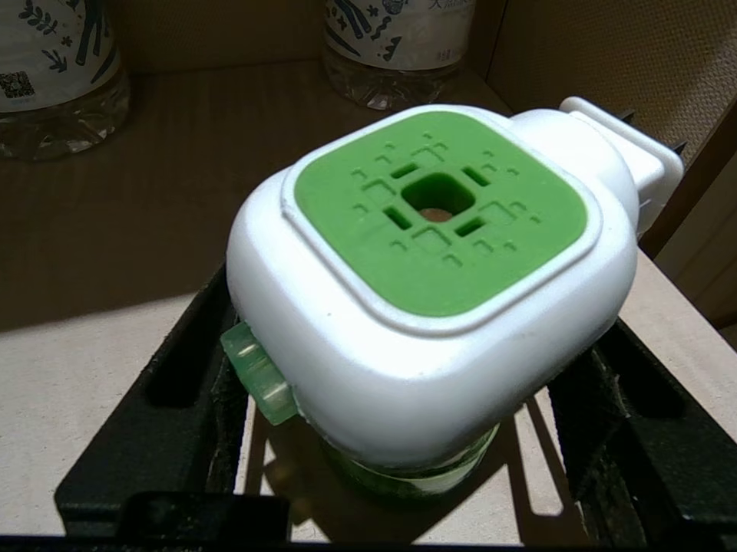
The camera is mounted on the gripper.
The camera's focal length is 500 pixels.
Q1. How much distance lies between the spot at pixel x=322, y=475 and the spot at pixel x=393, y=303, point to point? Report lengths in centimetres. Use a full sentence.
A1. The distance of the spot at pixel x=322, y=475 from the spot at pixel x=393, y=303 is about 8.3 centimeters.

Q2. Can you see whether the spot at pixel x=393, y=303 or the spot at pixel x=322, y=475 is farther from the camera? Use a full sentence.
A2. Depth comparison of the spot at pixel x=393, y=303 and the spot at pixel x=322, y=475: the farther is the spot at pixel x=322, y=475.

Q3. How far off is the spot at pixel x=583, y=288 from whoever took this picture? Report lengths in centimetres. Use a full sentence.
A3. From the look of it, the spot at pixel x=583, y=288 is 6.2 centimeters from the camera.

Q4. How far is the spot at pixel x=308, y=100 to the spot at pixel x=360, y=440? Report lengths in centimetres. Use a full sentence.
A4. The estimated distance from the spot at pixel x=360, y=440 to the spot at pixel x=308, y=100 is 20.7 centimeters.

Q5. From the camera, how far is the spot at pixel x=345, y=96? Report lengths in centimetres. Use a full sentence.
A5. The spot at pixel x=345, y=96 has a depth from the camera of 23.5 centimeters.

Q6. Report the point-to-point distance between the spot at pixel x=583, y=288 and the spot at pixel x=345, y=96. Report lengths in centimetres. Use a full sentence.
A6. The distance separating the spot at pixel x=583, y=288 and the spot at pixel x=345, y=96 is roughly 19.7 centimeters.

